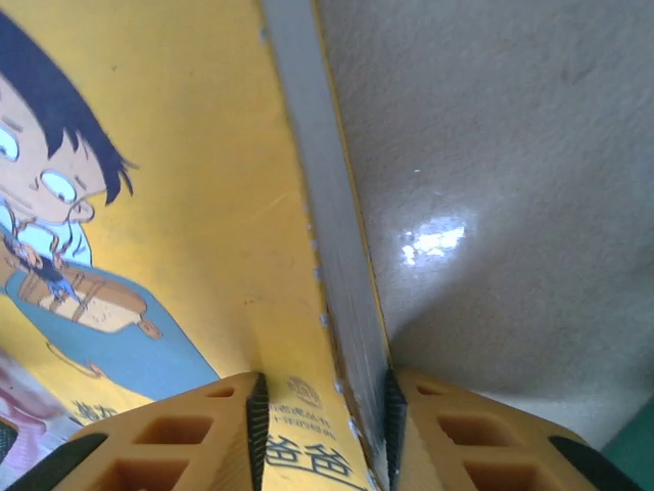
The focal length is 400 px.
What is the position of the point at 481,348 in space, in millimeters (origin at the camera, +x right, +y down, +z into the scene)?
(30, 21, 79)

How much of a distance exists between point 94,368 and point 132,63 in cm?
10.8

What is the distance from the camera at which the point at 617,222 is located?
53mm

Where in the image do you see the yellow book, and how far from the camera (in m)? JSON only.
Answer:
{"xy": [183, 205], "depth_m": 0.070}

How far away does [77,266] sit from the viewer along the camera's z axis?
0.320 ft

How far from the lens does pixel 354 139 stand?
5.9 cm

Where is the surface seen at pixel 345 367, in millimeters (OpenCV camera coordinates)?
(3, 23, 74)

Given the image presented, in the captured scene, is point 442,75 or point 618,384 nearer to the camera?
point 442,75

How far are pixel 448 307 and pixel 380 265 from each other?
1.6cm

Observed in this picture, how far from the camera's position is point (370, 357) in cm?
7.8

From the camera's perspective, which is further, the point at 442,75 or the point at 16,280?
the point at 16,280

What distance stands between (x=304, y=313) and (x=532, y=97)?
0.155 feet

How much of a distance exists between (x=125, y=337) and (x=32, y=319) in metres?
0.05

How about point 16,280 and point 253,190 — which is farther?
point 16,280

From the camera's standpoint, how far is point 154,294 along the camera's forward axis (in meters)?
0.09

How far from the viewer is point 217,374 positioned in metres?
0.10

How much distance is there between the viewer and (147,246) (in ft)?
0.27

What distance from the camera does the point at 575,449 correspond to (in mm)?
60
